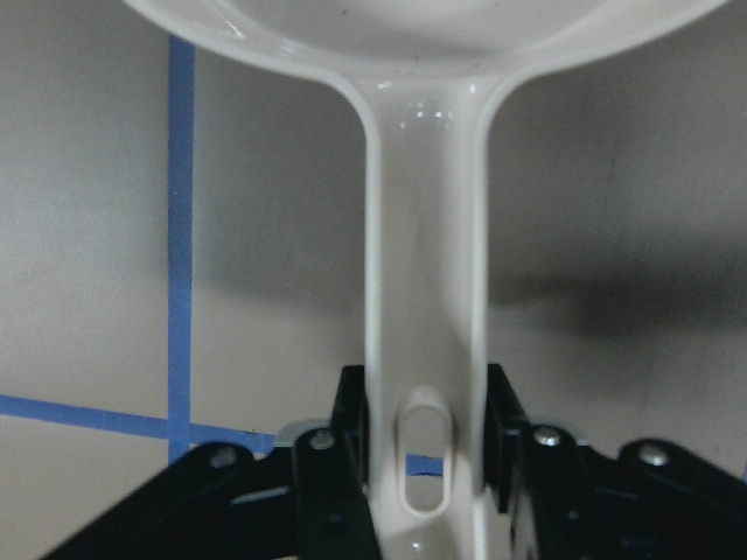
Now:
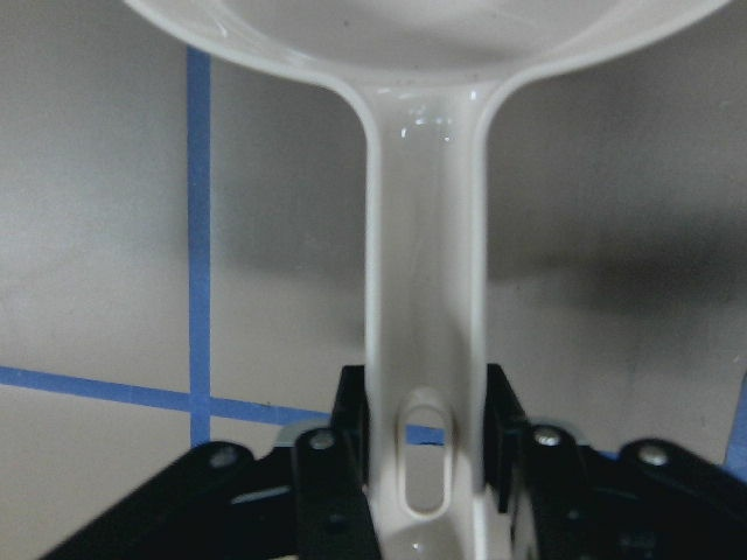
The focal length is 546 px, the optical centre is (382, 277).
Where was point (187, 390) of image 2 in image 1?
[165, 415]
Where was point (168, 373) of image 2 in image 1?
[144, 398]
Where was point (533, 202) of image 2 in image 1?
[542, 216]
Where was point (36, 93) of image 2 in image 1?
[3, 93]
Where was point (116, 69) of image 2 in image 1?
[91, 67]
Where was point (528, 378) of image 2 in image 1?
[533, 404]
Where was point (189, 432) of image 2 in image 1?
[167, 461]
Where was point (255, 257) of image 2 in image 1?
[240, 272]
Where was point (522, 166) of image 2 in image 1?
[529, 177]
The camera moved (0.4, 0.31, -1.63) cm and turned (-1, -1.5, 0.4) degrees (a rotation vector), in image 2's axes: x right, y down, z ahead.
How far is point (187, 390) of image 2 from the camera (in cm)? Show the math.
Match in image 1: (165, 415)
Lens distortion: small
Corrected for the turn = (165, 415) rotated by (1, 1.5, -0.4) degrees = (183, 405)
Disparity in y = 405 - 390 = 15 px
Pixels from centre = 405 - 277 = 128 px
Depth = (focal length * move down - pixels from centre * move ahead) / disparity = (546 * 0.31 - 128 * (-1.63)) / 15 = (169.26 - (-208.64)) / 15 = 377.9 / 15 = 25.2 cm
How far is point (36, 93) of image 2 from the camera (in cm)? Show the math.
Match in image 1: (3, 93)
Lens distortion: small
Corrected for the turn = (3, 93) rotated by (1, 1.5, -0.4) degrees = (20, 88)
Disparity in x = 20 - 36 = -16 px
Pixels from centre = 20 - 382 = -362 px
Depth = (focal length * move right - pixels from centre * move ahead) / disparity = (546 * 0.4 - (-362) * (-1.63)) / (-16) = (218.4 - 590.06) / (-16) = -371.66 / (-16) = 23.2 cm
